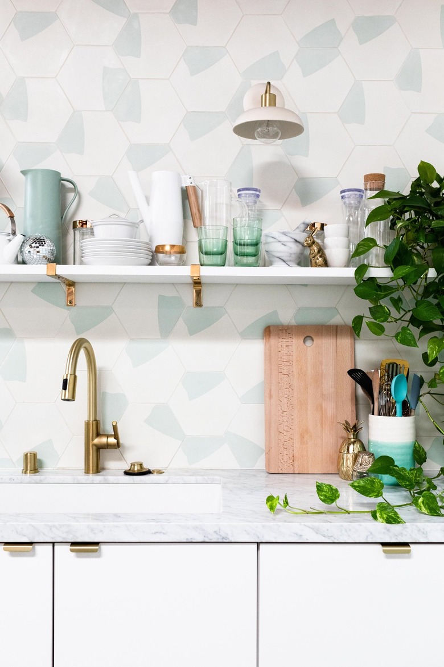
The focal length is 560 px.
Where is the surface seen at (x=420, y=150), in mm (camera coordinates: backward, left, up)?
(-1764, -630, 581)

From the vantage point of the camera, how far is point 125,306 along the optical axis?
174 cm

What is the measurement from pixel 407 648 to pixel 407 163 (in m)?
1.36

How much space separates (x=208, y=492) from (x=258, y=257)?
2.28ft

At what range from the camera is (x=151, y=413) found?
5.69 feet

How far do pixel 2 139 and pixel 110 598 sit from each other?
1.36 metres

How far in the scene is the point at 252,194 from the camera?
1.63m

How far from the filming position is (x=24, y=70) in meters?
1.73

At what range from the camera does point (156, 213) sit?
1.64 metres

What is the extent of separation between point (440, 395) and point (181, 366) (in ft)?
2.68

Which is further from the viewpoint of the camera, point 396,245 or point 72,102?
point 72,102

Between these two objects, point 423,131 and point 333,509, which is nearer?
point 333,509

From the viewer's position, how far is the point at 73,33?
173cm

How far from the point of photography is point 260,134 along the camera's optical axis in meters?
1.51

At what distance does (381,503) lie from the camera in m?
1.23

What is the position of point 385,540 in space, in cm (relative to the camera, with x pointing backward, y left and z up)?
(-121, -36, -45)

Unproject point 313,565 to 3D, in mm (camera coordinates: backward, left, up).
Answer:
(-1221, -201, -509)

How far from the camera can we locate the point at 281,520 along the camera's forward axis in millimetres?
1238

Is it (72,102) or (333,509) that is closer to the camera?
(333,509)

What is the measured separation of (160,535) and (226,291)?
2.62ft

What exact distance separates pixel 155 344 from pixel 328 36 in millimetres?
1113
